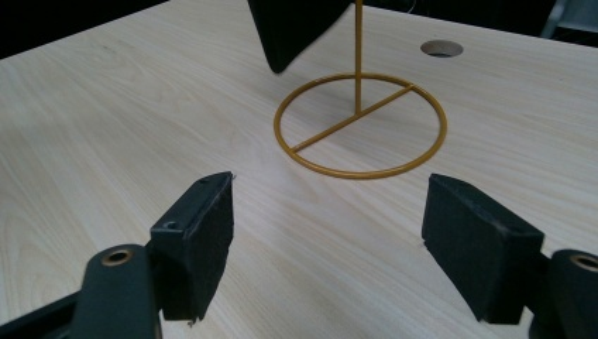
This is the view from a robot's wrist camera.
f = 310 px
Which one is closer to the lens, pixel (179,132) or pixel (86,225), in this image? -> Pixel (86,225)
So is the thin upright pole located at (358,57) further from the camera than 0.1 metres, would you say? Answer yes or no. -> Yes
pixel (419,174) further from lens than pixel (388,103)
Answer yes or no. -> No
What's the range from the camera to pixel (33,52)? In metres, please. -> 0.510 metres
